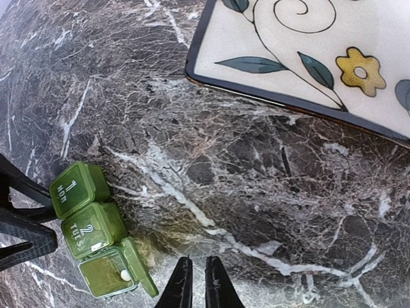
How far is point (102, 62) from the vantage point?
0.535 feet

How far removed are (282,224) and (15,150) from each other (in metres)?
0.270

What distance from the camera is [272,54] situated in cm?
11.3

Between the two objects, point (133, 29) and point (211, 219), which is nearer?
point (211, 219)

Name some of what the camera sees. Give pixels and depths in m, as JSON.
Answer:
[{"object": "table", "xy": [269, 193], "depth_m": 0.116}, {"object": "green pill box", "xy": [90, 234], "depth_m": 0.116}]

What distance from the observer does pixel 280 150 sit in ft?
0.384

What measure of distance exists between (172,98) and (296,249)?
0.392 feet

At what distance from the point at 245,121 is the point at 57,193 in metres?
0.132

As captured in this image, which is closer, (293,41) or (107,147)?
(293,41)

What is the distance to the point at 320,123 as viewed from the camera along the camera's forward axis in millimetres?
112

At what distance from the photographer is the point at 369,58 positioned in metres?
0.098

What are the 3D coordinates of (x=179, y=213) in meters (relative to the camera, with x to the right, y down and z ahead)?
(-0.012, 0.035, 0.129)

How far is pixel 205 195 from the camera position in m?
0.126

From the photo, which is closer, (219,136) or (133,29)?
(219,136)

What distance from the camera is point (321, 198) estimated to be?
0.352 ft

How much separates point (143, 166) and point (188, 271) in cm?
7.8

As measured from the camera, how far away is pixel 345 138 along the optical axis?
0.351 feet

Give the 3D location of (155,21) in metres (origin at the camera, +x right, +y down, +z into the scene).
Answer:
(-0.036, -0.108, 0.154)
